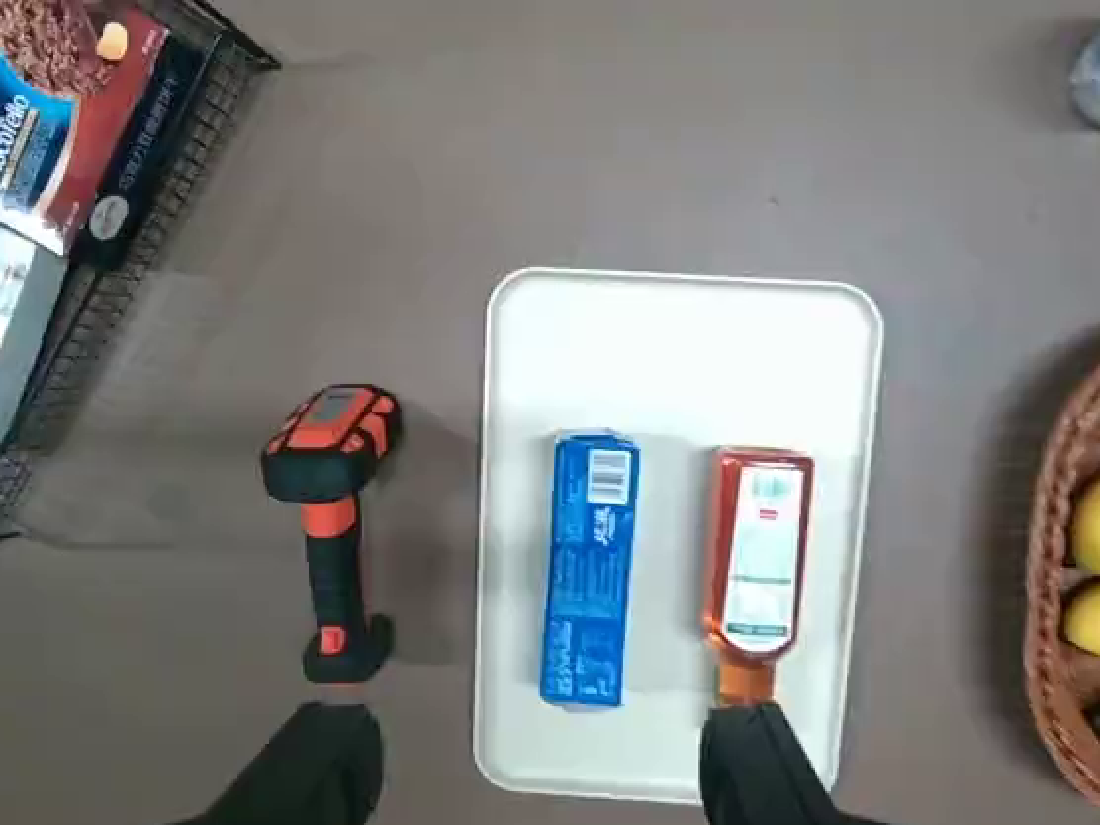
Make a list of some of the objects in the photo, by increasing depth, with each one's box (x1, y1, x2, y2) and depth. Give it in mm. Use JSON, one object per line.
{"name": "orange black power drill", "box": [261, 384, 404, 683], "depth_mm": 440}
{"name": "blue box", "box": [540, 431, 639, 706], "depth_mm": 479}
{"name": "white tray", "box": [473, 269, 882, 803], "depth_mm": 522}

